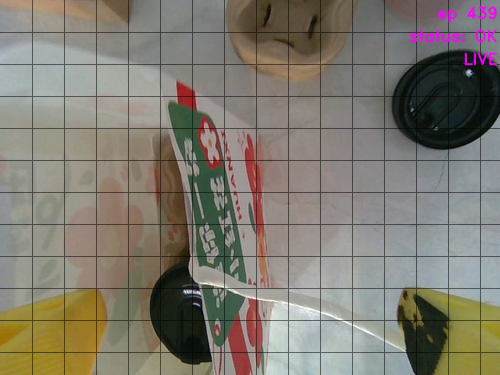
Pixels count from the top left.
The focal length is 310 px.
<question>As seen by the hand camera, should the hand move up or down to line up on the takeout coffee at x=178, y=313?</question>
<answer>Down.</answer>
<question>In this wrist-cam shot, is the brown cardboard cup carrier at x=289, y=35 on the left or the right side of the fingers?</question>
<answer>Right.</answer>
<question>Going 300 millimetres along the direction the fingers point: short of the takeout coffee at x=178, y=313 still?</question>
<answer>Nope.</answer>
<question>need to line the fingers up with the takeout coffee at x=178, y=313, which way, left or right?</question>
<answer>Left.</answer>
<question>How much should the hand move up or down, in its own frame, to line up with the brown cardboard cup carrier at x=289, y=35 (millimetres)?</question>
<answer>75 millimetres up.</answer>
